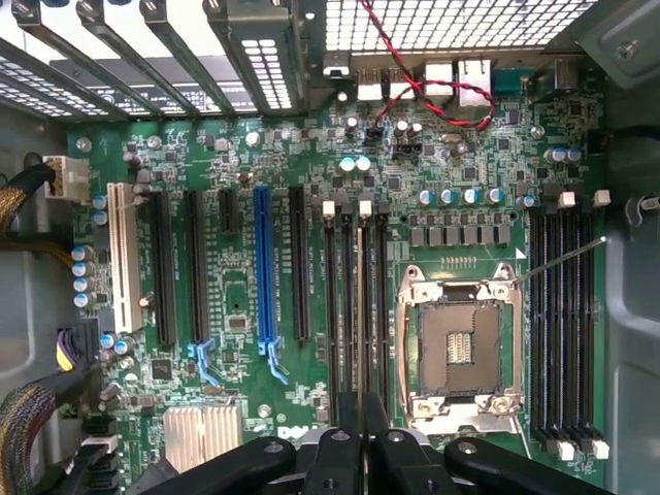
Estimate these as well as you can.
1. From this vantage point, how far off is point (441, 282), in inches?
9.6 in.
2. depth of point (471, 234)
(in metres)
0.240 m.
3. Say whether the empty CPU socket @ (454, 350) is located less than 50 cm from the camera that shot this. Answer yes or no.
Yes.
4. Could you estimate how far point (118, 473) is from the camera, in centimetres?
24.8 cm.
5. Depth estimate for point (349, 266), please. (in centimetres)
24.3 cm.
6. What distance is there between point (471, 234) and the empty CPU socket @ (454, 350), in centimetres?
7.2 cm.
